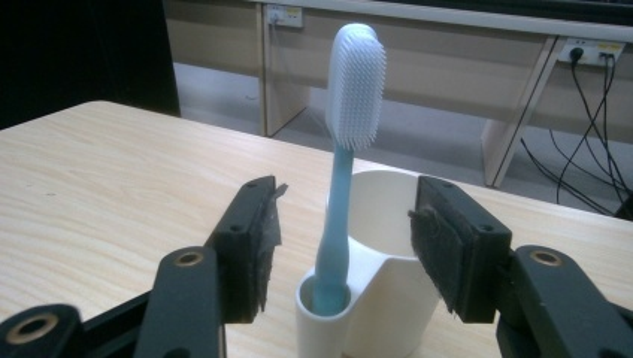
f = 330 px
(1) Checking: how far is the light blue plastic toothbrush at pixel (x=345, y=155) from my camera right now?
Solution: 91 mm
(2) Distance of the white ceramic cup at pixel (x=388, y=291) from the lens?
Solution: 149 mm
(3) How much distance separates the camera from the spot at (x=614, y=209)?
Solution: 1346 mm
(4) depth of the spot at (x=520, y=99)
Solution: 1232 mm
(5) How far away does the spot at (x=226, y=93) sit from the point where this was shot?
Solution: 2272 mm
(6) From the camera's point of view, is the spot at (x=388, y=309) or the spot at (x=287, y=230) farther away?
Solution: the spot at (x=287, y=230)
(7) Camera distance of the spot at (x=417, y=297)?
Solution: 156 mm
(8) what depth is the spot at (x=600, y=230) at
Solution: 312 mm
